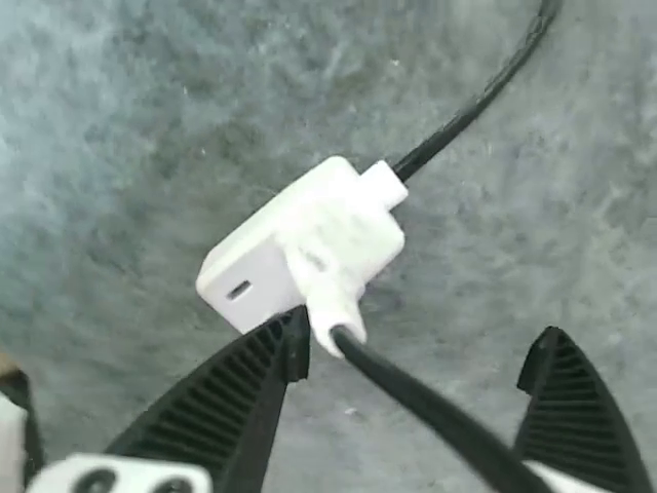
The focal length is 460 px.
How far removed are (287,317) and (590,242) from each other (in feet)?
0.301

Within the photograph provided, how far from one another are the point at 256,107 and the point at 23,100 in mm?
67

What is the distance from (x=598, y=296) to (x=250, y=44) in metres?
0.126

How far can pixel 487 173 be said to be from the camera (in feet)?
0.444

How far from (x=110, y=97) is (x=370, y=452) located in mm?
136

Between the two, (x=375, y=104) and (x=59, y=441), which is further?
(x=59, y=441)

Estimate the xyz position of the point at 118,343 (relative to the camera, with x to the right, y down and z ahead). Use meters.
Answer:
(-0.066, 0.033, 0.150)

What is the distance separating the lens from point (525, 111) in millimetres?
132

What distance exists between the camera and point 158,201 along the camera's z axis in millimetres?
139

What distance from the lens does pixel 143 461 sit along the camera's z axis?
7.6cm

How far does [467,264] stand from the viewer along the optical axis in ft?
0.461

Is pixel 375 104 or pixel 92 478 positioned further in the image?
pixel 375 104

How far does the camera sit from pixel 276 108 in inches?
5.25

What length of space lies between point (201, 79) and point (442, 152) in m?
0.072

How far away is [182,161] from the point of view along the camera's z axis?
5.37 inches

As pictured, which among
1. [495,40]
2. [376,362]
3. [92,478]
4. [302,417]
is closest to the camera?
[92,478]

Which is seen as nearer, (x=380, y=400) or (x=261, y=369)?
(x=261, y=369)

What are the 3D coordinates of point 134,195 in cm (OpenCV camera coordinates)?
(-5.6, -1.4, 13.9)

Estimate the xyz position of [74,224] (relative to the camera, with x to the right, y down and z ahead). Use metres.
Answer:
(-0.075, -0.005, 0.142)

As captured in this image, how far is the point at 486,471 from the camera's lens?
0.244ft

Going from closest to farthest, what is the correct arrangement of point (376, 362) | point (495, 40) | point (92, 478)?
1. point (92, 478)
2. point (376, 362)
3. point (495, 40)

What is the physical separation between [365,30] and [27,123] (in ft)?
0.329

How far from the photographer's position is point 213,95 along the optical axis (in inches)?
5.24
